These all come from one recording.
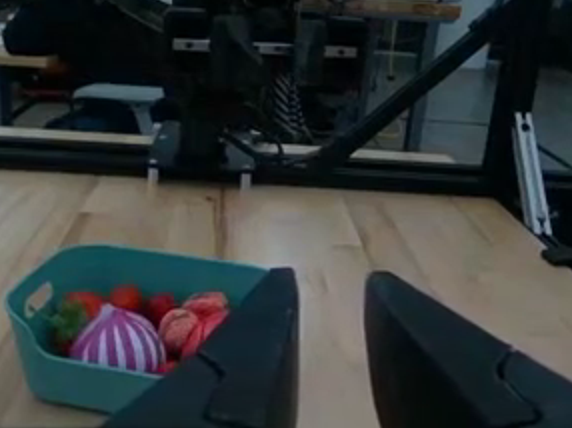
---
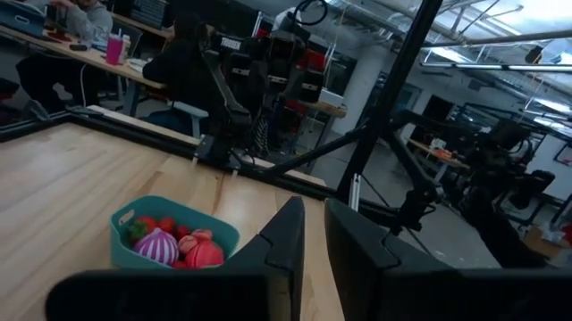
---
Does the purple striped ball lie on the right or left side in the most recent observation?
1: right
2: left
2: left
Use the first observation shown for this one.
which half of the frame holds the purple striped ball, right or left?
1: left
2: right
1: left
